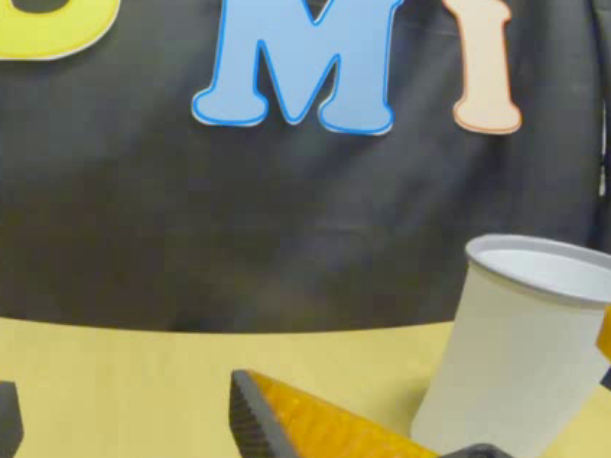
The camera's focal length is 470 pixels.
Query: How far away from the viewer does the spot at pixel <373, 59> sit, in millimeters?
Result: 574 millimeters
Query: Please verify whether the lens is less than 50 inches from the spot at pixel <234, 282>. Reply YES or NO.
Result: YES
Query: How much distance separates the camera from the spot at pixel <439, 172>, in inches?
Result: 26 inches
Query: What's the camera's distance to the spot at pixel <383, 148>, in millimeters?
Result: 611 millimeters
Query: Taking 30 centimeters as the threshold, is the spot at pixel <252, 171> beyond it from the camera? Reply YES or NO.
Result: YES
